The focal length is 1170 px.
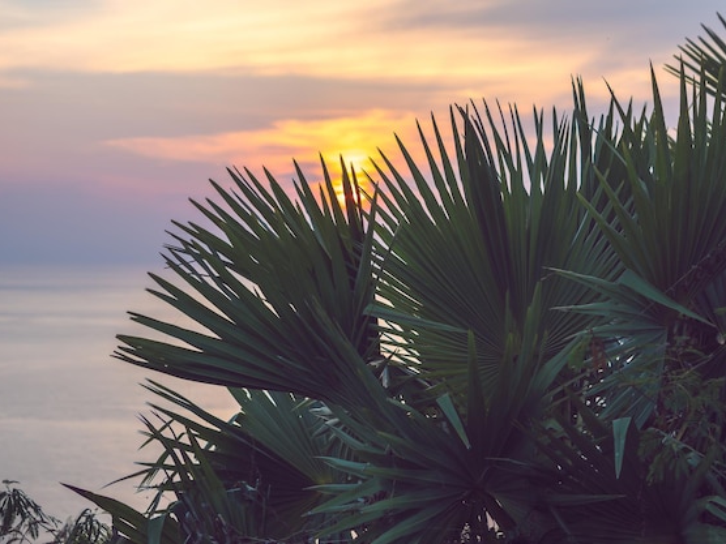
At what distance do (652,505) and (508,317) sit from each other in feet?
2.32

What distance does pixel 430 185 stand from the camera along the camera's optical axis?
3809 millimetres

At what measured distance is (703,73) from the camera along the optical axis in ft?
11.0

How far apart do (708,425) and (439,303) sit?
3.07 feet

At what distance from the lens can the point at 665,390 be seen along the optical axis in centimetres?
318

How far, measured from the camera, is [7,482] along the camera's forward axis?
5.46 metres

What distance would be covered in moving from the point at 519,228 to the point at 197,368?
1079 mm

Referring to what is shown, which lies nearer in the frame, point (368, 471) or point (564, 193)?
point (368, 471)

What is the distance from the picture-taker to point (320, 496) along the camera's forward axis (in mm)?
4205

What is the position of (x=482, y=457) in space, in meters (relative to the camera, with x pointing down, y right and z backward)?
(0.50, 0.32, -3.15)

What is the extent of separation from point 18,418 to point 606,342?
73934 millimetres

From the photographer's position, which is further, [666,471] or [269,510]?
[269,510]

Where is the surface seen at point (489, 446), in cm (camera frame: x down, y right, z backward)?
(47, 34, -314)

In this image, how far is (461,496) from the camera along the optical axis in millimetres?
3165

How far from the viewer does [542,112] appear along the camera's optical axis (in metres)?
4.11

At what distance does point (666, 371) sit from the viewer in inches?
125

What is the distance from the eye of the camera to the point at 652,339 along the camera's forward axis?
326 cm

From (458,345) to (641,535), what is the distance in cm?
92

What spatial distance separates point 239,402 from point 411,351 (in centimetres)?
82

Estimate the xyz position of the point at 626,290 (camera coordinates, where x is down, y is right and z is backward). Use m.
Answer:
(0.05, 0.72, -3.20)

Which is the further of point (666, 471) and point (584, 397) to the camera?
point (584, 397)
